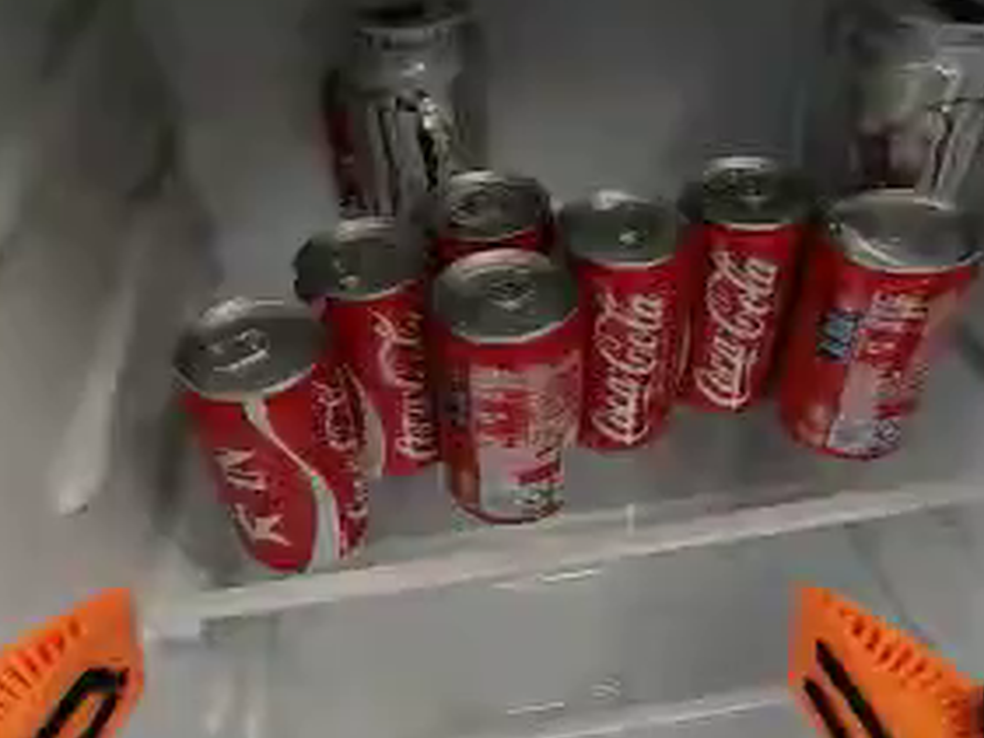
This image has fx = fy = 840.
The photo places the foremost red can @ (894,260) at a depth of 299 mm.
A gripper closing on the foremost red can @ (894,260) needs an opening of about 52 mm.
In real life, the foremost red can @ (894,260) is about 108 mm long.
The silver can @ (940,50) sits 312 mm from the camera.
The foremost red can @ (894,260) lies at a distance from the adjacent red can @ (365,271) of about 193 mm.
